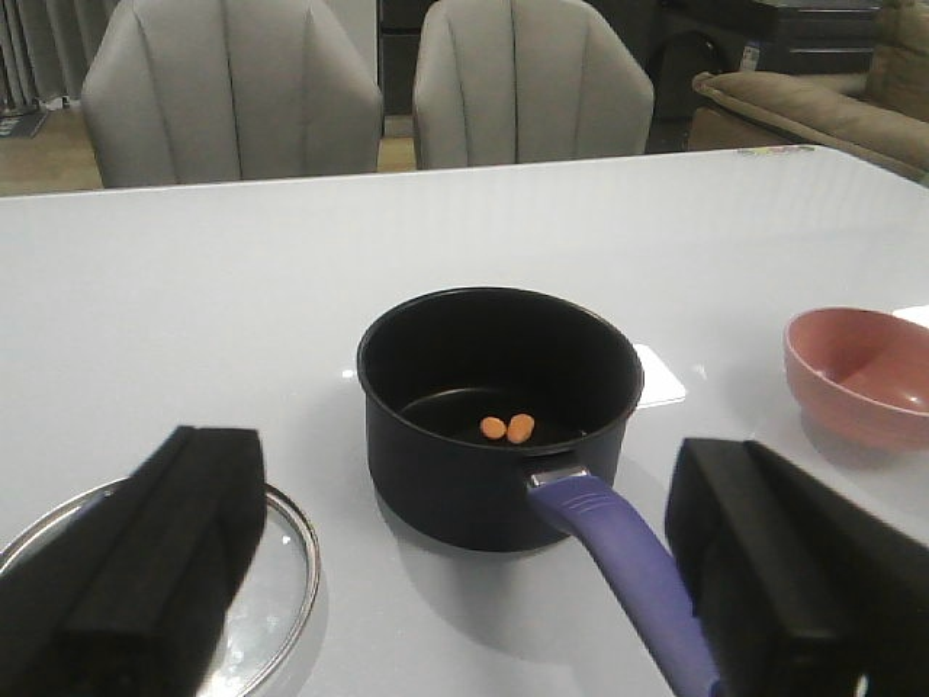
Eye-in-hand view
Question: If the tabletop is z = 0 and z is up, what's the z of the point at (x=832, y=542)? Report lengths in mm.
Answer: 265

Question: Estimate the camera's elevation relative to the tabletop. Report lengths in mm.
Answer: 325

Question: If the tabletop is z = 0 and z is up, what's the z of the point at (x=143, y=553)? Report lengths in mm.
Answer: 262

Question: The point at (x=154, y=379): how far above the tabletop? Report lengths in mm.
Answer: 0

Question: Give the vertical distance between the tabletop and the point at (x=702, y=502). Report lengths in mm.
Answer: 256

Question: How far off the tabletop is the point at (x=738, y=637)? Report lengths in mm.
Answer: 254

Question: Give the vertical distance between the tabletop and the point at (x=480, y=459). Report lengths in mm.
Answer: 79

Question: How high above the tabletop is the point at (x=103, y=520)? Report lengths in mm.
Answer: 261

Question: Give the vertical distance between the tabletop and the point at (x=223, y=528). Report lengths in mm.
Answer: 256

